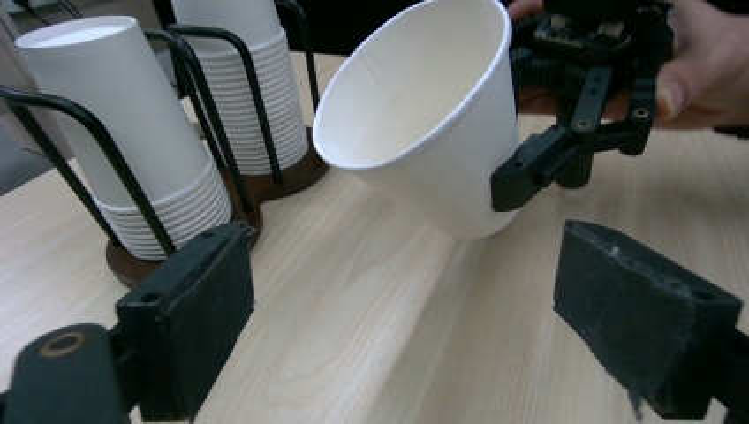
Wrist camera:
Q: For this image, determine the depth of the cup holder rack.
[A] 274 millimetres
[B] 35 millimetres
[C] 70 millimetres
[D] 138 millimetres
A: A
